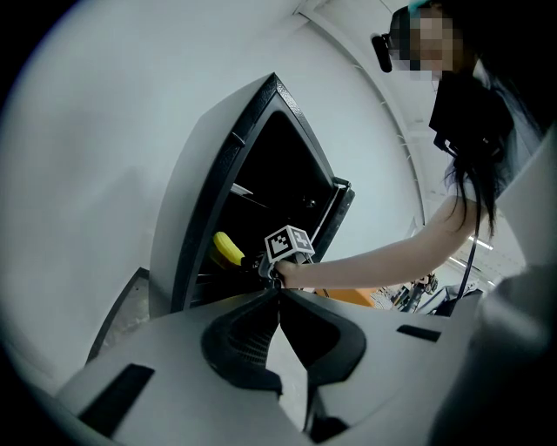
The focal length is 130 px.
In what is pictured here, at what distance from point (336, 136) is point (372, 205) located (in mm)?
971

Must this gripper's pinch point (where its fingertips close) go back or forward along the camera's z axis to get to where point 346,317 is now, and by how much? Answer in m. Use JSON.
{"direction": "back", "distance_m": 0.052}

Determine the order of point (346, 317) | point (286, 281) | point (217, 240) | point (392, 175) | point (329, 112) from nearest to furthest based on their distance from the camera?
point (346, 317)
point (286, 281)
point (217, 240)
point (329, 112)
point (392, 175)

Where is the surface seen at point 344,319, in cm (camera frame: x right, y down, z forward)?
(3.5, 5.2, 5.7)

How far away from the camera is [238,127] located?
13.3cm

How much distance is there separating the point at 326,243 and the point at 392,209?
6.868 feet

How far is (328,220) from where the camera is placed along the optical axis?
40.8cm

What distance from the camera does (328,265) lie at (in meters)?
0.259

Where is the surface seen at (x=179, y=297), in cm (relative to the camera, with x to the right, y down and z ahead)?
(-15.8, 11.9, 16.3)

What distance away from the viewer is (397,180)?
1.540 meters

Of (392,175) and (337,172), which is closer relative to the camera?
(337,172)

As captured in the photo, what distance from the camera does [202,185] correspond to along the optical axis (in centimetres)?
14.0

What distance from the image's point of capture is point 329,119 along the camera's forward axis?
92.8 cm

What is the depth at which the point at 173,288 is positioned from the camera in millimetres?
157

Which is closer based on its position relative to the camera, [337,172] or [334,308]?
[334,308]

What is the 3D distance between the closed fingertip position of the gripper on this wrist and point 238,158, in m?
0.150

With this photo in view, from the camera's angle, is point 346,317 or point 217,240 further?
point 217,240

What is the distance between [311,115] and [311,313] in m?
1.244

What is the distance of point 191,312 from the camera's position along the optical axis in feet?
0.198

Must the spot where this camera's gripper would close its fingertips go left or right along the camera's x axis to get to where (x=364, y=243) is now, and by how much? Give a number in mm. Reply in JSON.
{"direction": "right", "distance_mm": 1148}

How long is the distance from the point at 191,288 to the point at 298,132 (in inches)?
12.40

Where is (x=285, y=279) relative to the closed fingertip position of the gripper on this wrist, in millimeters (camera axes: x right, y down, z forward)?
(6, 71, 165)

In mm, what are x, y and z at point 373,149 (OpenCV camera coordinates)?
(1087, -842, 1199)

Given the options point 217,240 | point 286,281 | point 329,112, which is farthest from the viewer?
point 329,112

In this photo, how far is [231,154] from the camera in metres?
0.142

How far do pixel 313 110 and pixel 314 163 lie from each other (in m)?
0.996

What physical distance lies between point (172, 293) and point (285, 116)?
326mm
